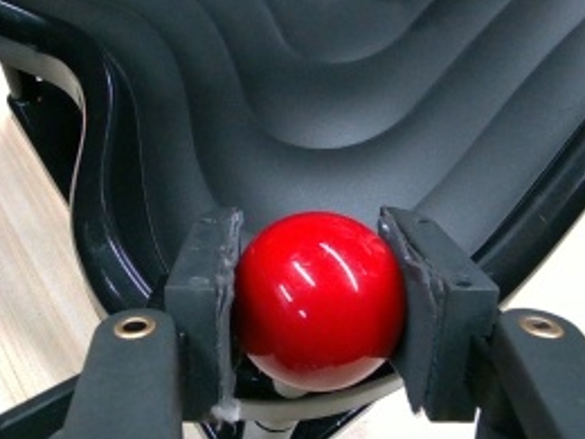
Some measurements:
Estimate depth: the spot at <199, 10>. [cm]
18.6 centimetres
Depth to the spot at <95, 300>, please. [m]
0.111 metres
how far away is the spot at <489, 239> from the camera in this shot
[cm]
11.8 centimetres
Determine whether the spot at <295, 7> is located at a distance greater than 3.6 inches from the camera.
yes
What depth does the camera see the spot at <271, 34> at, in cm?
17.7 centimetres
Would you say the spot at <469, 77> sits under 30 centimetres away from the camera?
yes
